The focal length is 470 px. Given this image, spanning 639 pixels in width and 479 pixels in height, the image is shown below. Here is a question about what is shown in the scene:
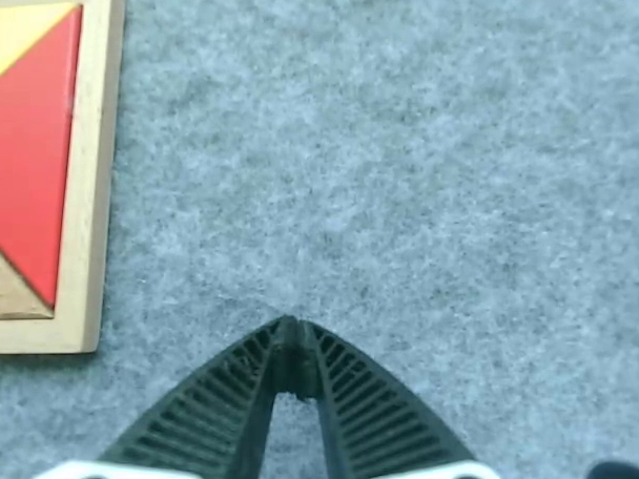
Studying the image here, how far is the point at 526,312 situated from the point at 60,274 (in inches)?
5.34

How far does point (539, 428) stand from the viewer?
0.427 feet

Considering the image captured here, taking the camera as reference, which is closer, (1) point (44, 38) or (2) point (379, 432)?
(2) point (379, 432)

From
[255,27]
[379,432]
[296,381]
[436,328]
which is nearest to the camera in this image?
[379,432]

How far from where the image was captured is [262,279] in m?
0.144

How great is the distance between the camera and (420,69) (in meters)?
0.151

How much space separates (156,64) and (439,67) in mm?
94

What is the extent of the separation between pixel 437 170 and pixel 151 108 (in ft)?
0.311

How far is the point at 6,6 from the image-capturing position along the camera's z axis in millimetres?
158

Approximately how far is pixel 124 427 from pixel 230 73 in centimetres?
11.5

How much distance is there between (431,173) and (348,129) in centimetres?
3.0

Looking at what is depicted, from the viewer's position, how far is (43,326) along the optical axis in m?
0.138

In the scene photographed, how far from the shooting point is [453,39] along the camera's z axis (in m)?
0.152

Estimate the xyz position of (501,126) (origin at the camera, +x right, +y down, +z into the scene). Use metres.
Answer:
(0.056, -0.035, 0.146)

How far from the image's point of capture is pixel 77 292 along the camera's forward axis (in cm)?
13.9

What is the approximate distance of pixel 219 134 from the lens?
0.154 meters

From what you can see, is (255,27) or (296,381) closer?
(296,381)

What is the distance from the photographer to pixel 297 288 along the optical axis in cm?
14.3

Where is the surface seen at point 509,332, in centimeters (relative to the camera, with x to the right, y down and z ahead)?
(5.4, 2.7, 13.5)

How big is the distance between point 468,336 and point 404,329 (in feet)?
0.060

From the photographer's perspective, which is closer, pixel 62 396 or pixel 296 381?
pixel 296 381

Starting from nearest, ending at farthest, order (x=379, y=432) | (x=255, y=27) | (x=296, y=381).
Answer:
(x=379, y=432) → (x=296, y=381) → (x=255, y=27)

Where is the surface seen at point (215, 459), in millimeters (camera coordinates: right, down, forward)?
(-18, 38, 81)
